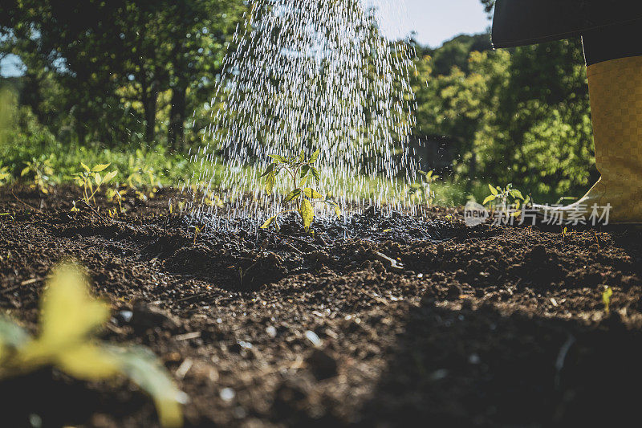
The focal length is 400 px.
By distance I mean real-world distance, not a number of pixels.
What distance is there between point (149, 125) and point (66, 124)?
1.71 m

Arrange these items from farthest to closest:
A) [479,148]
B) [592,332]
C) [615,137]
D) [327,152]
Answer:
[479,148] > [327,152] > [615,137] > [592,332]

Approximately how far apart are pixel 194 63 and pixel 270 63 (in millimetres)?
1918

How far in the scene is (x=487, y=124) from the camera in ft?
36.3

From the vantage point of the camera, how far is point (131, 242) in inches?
76.0

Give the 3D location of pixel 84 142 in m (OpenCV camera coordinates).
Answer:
(-3.93, -1.19, 6.61)

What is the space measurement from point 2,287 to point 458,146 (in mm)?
15929

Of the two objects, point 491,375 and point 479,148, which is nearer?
point 491,375

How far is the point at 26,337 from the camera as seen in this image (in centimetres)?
64

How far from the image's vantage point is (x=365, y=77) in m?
6.33

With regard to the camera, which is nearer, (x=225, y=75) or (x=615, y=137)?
(x=615, y=137)

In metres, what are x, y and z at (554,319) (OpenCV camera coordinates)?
(0.63, 0.28, 1.07)

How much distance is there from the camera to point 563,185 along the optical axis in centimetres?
725

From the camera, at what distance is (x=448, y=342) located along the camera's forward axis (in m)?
0.92

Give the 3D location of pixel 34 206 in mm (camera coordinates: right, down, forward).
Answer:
(-1852, -47, 2576)

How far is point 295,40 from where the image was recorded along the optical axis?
4.64 metres

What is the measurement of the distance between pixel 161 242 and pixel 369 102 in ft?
16.3

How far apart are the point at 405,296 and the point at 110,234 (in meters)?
1.55

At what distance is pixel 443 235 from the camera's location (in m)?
2.20

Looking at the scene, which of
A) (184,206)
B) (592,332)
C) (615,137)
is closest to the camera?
(592,332)

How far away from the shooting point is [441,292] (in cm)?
132

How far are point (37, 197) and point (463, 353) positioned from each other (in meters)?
3.10

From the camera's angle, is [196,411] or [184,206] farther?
[184,206]
